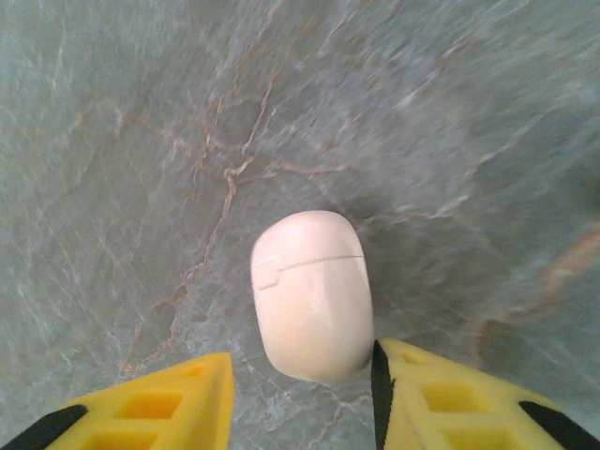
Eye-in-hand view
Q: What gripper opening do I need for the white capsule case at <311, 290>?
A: 2.8cm.
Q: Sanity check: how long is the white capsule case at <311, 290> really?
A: 4.1cm.
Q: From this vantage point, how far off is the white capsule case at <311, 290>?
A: 8.5cm.
